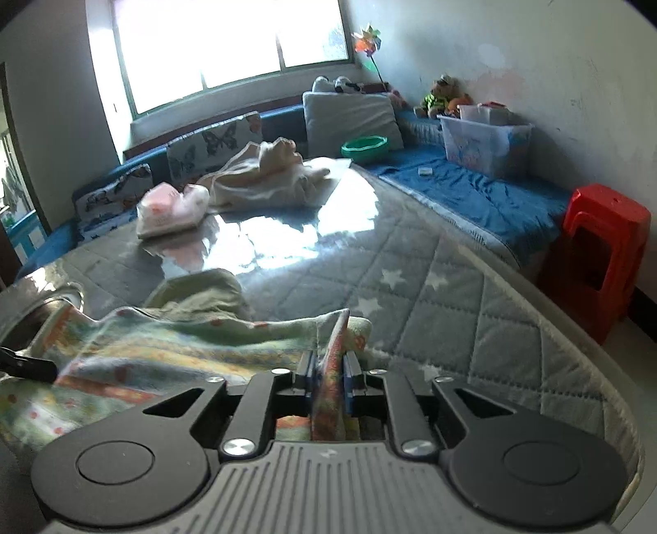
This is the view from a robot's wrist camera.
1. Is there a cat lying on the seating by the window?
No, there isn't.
2. What depth would a depth sensor at the camera report for the blue sofa at (472, 193) in centimetres?
104.5 centimetres
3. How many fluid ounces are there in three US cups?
Three US cups make 24 US fluid ounces.
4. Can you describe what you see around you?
I'm over a table with a grey quilted, star-patterned cover, and a colourful patterned cloth lies just in front of my black gripper. Behind the table, blue seating with cushions runs along the wall under a bright window. There's also a clear plastic bin, some stuffed toys and a red plastic stool on the right.
5. Please verify whether the lens is less than 40 centimetres from the spot at pixel (378, 344).
yes
